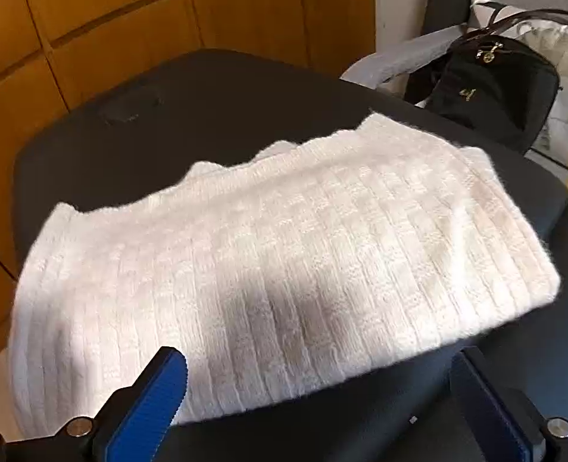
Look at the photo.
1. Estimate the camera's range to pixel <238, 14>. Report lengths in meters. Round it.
Around 0.92 m
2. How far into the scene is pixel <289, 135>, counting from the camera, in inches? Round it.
Around 18 in
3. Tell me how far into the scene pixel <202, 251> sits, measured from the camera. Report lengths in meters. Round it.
Around 0.29 m
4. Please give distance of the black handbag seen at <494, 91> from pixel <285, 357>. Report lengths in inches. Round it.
Around 26 in
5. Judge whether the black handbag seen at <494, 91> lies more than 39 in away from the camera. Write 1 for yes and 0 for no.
0
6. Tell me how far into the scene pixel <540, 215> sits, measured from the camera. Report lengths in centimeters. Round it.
Around 30 cm
